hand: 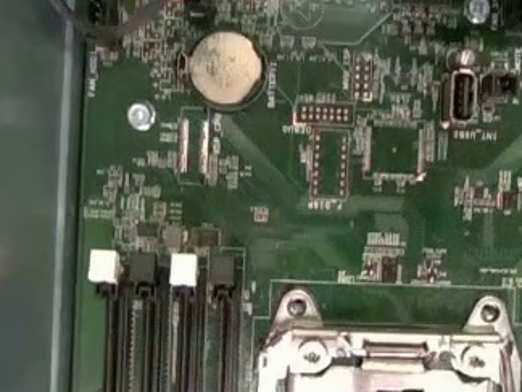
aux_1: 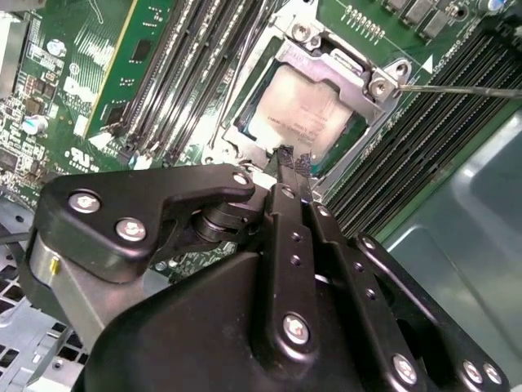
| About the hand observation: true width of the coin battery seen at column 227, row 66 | 0.8 inches |
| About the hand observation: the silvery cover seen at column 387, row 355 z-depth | 7.1 inches |
